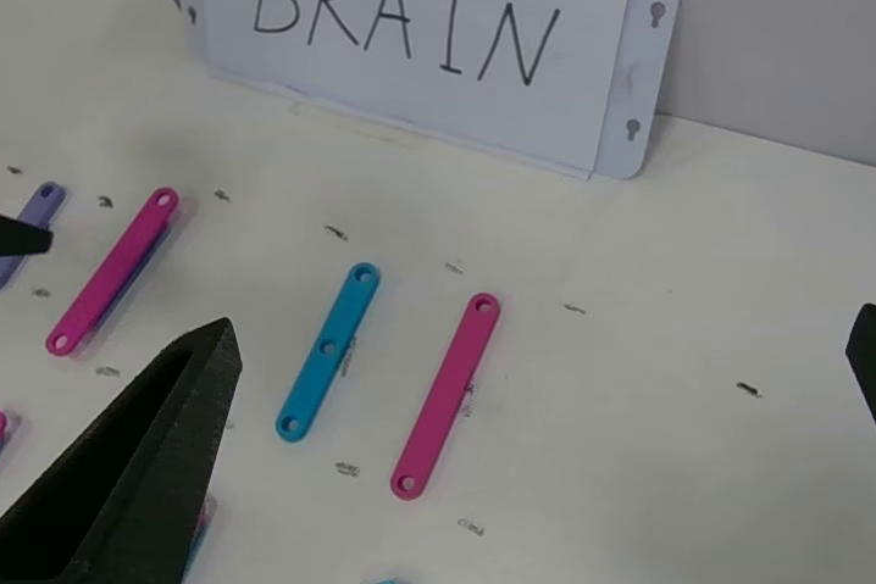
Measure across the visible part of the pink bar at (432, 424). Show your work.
True size ~ 12.9 cm
Opposite edges: (401, 498), (489, 294)
Apparent size = sqrt((489 - 401)**2 + (498 - 294)**2) = 222 px
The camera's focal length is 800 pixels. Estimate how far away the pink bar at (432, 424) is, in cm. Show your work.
Distance = focal length * true size / apparent size = 800 * 12.9 / 222 = 46.5 cm
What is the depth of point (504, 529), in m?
0.415
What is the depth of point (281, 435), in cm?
44.8
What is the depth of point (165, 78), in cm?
58.5
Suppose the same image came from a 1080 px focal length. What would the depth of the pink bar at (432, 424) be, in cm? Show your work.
Distance = focal length * true size / apparent size = 1080 * 12.9 / 222 = 62.8 cm
